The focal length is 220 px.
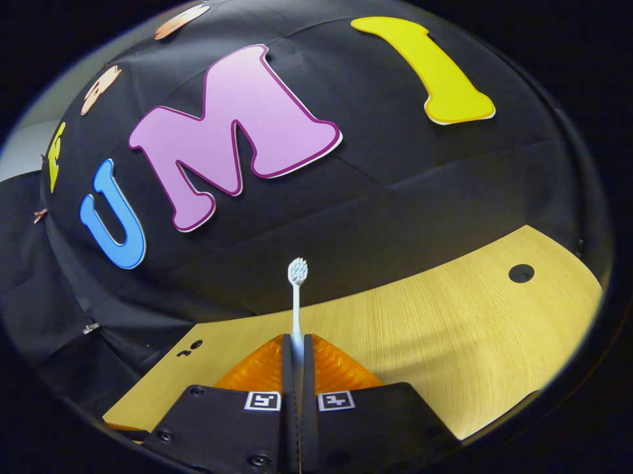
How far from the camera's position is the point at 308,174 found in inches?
12.48

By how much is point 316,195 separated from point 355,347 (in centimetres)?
29.5

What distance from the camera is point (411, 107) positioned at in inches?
9.94

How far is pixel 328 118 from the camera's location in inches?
10.77

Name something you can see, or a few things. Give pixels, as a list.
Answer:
- toothbrush (296, 303)

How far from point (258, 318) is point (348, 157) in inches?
20.16

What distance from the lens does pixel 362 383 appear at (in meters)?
0.073

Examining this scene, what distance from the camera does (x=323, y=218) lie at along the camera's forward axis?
0.355 m

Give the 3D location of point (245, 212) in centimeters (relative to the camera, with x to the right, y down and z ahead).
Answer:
(-12.3, -4.9, 35.5)

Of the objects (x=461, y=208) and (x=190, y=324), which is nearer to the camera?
(x=461, y=208)

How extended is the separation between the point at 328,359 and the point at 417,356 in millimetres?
228

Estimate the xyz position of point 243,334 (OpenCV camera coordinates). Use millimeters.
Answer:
(-192, 300, 493)

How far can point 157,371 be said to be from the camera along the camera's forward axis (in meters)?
0.397

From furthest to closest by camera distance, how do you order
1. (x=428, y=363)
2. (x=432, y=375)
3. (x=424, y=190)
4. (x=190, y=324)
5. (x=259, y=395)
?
(x=190, y=324)
(x=424, y=190)
(x=428, y=363)
(x=432, y=375)
(x=259, y=395)

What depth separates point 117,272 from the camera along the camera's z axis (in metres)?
0.481

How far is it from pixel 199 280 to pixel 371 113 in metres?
0.546

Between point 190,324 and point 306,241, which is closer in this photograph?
point 306,241

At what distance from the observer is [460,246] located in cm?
36.8
